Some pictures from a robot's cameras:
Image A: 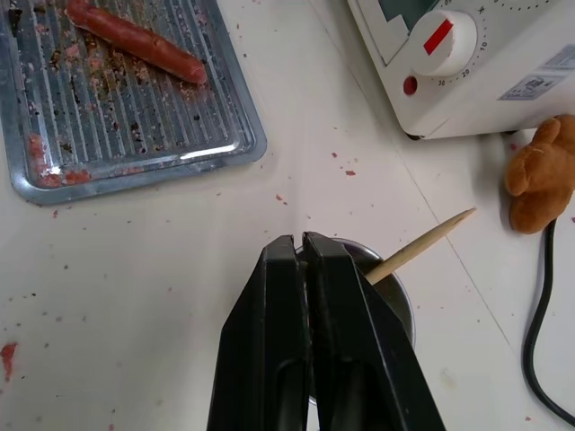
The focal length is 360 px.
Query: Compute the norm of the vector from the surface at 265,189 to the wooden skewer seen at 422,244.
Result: 141 mm.
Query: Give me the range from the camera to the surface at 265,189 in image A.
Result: 248 mm.
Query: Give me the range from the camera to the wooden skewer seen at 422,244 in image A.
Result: 125 mm.
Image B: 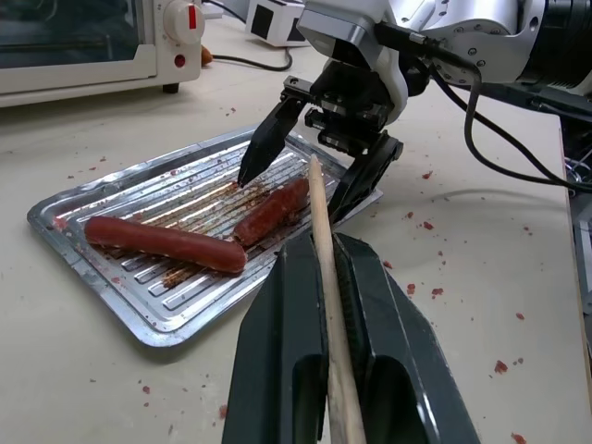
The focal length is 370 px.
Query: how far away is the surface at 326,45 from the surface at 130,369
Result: 196 mm.
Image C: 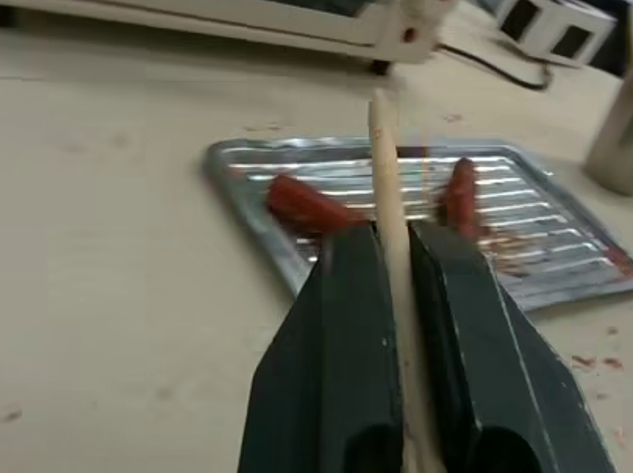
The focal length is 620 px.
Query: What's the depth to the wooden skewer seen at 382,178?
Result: 109 mm.
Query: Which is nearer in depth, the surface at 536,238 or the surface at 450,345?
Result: The surface at 450,345.
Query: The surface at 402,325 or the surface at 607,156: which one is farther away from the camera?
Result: The surface at 607,156.
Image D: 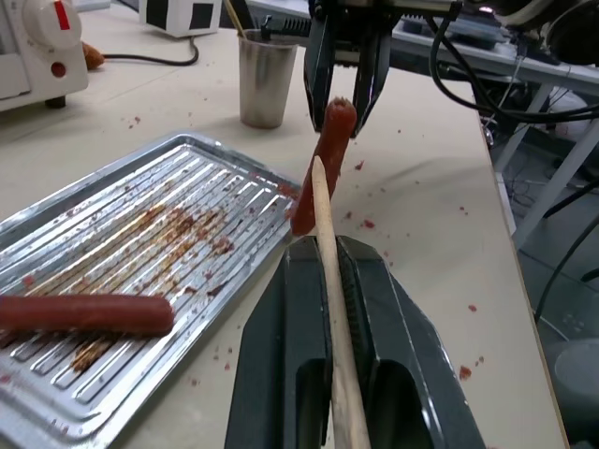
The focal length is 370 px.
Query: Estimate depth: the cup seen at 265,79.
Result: 367 mm.
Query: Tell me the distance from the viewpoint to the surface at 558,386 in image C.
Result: 66 mm.
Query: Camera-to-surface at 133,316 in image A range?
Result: 193 mm.
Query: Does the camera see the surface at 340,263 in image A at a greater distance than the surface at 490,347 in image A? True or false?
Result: False.
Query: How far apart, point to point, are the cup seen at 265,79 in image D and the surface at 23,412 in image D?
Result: 323 mm.
